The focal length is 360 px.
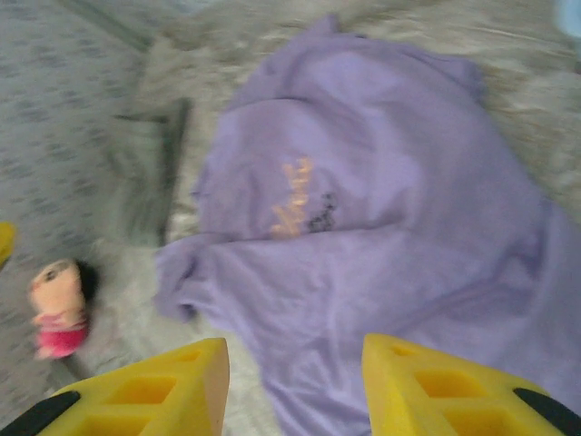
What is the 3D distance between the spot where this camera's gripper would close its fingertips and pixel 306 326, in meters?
0.280

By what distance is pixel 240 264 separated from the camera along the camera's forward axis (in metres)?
0.409

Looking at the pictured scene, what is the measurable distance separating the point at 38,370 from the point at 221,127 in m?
0.664

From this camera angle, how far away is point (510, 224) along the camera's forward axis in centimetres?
25.4

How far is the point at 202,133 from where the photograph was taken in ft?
1.869

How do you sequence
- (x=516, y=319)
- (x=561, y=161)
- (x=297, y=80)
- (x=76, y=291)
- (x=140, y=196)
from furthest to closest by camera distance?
(x=76, y=291) > (x=140, y=196) > (x=297, y=80) > (x=561, y=161) > (x=516, y=319)

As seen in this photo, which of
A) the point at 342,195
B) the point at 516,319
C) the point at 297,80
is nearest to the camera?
the point at 516,319

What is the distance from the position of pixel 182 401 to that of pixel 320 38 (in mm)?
457

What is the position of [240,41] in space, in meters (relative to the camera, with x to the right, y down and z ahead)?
(-0.082, -0.281, 0.559)

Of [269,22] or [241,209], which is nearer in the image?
[241,209]

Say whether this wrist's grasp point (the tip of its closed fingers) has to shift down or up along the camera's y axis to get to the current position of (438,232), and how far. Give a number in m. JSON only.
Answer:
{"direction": "up", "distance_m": 0.025}

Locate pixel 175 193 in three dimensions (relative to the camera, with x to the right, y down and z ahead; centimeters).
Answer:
(-19.2, -4.2, 58.5)

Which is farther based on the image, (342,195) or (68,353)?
(68,353)

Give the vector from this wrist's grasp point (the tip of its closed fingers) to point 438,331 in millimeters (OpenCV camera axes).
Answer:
(103, 45, 157)

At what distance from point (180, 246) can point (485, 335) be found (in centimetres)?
42.9

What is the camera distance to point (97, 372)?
62.5 cm

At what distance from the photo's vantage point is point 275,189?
0.438m

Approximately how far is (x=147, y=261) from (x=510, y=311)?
0.532m

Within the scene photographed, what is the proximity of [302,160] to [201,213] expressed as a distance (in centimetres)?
19.1

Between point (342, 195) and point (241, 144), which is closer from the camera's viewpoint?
point (342, 195)

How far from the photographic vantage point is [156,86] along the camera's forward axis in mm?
719

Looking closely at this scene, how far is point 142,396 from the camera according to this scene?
72 millimetres

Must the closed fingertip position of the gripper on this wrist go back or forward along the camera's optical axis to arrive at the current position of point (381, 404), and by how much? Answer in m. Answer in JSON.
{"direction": "back", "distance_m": 0.018}

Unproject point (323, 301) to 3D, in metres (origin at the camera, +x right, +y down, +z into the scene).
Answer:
(0.032, 0.083, 0.355)

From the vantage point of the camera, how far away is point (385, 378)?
72mm

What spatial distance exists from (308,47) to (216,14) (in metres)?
0.277

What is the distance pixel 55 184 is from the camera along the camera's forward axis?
729mm
